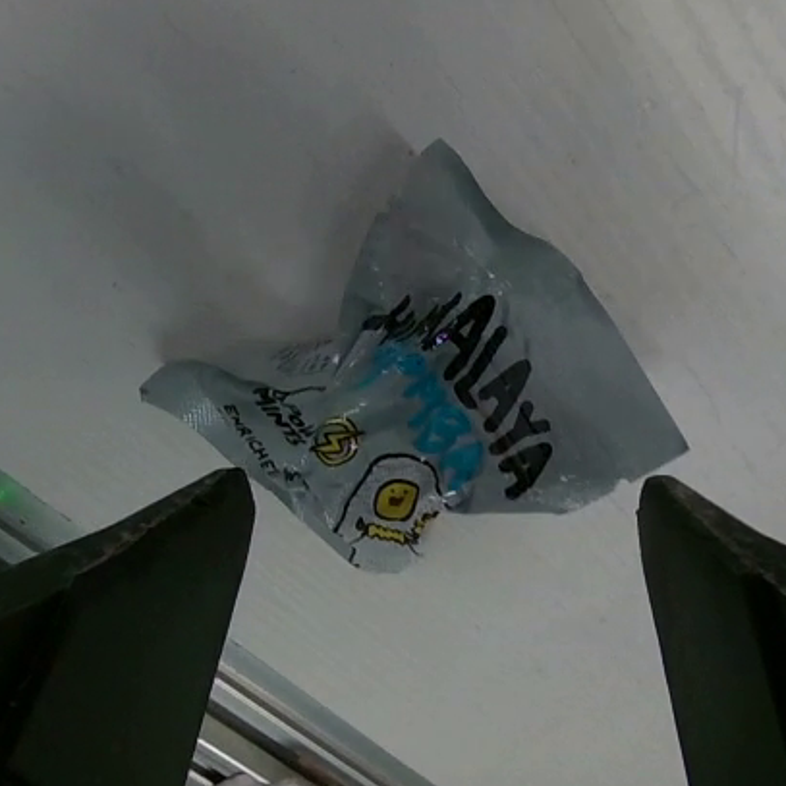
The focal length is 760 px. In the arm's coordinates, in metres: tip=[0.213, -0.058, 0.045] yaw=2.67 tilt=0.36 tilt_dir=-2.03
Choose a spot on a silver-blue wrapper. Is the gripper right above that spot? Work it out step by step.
Silver-blue wrapper: pixel (425, 408)
Going straight down, the gripper lands at: (445, 435)
Error right in the picture ≈ -0.004 m
Error up in the picture ≈ 0.004 m
Picture right, in the arm's axes = (cos(yaw), sin(yaw)) = (cos(2.67), sin(2.67)) = (-0.891, 0.454)
Picture up, in the arm's axes = (-sin(yaw), cos(yaw)) = (-0.454, -0.891)
Move = error right × picture right + error up × picture up = -0.004 × (-0.891, 0.454) + 0.004 × (-0.454, -0.891) = (0.002, -0.005) m
Target = tip + move = (0.213, -0.058) + (0.002, -0.005) = (0.215, -0.063) m
Distance to move = √(0.002² + (-0.005)²) = 0.005 m
Lined up (within 0.02 m)? 0.005 < 0.02, so yes
